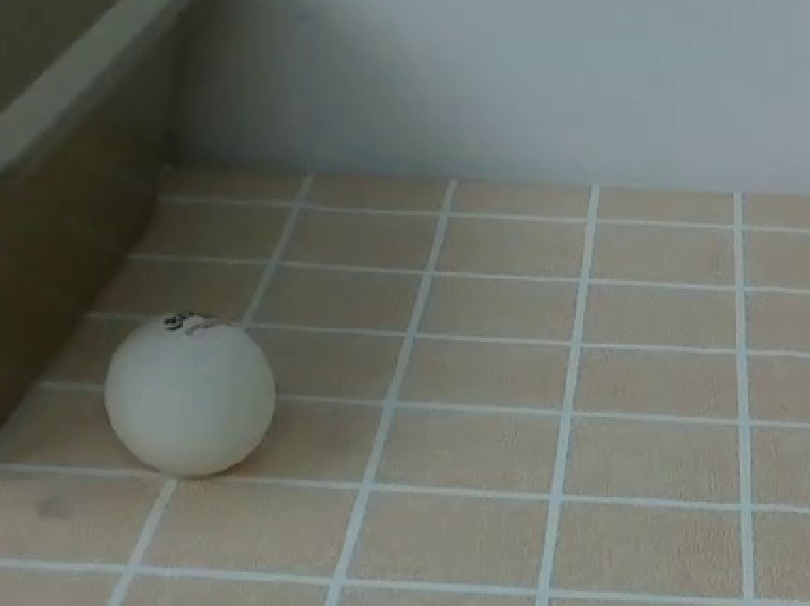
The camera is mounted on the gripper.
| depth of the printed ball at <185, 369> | 40.7 centimeters |
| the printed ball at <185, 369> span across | 3.9 centimeters |
